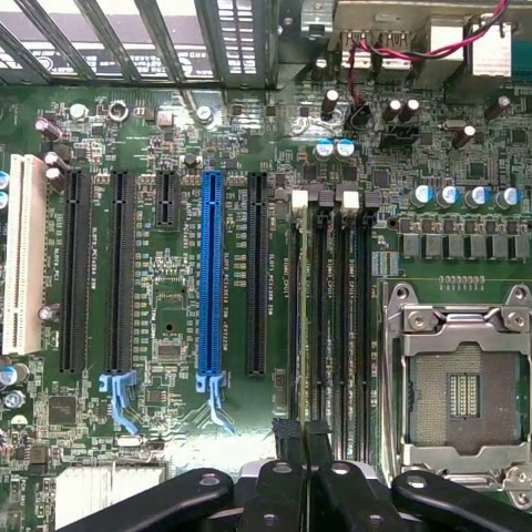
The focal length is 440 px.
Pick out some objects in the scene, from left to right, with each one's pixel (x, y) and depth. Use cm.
white expansion slot: [26, 239]; 18.9 cm
black expansion slot: [74, 263]; 19.8 cm
silver heatsink: [80, 491]; 18.7 cm
black expansion slot: [123, 185]; 20.1 cm
black expansion slot: [167, 183]; 20.0 cm
blue expansion slot: [208, 374]; 19.1 cm
black expansion slot: [257, 190]; 20.3 cm
black memory slot: [295, 237]; 20.3 cm
black memory slot: [318, 325]; 20.1 cm
black memory slot: [343, 233]; 20.3 cm
black memory slot: [365, 222]; 19.7 cm

